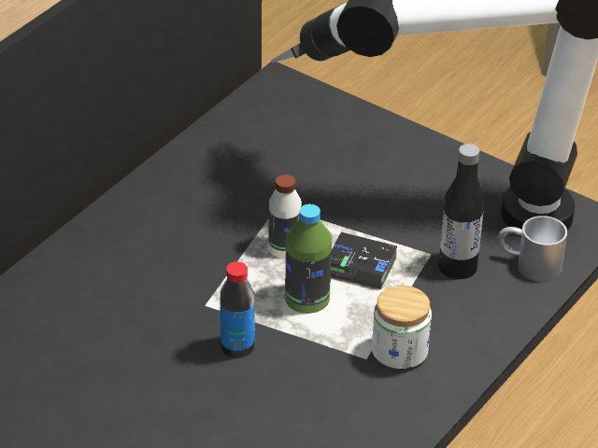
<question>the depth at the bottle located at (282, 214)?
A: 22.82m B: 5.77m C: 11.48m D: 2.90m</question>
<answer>D</answer>
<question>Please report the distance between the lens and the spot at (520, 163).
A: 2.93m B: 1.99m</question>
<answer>A</answer>
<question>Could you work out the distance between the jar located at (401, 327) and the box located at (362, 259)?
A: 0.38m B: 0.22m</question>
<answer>B</answer>
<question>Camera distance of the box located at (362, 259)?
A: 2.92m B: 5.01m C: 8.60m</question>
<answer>A</answer>
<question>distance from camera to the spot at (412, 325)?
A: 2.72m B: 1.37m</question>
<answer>A</answer>
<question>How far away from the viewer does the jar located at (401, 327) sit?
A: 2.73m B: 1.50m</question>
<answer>A</answer>
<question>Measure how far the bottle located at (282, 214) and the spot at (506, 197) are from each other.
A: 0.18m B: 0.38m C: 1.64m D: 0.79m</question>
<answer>B</answer>
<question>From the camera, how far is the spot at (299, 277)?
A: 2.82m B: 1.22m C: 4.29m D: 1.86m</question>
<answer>A</answer>
